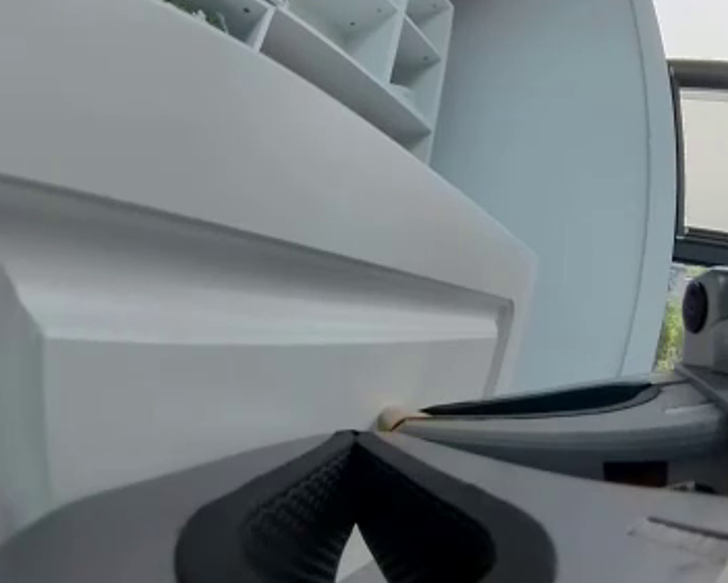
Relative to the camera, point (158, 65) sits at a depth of 6.4 centimetres.
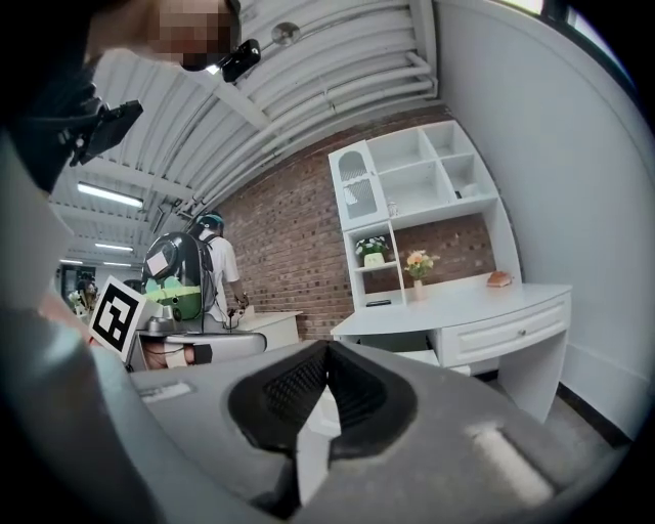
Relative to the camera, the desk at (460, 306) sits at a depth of 53.8 centimetres.
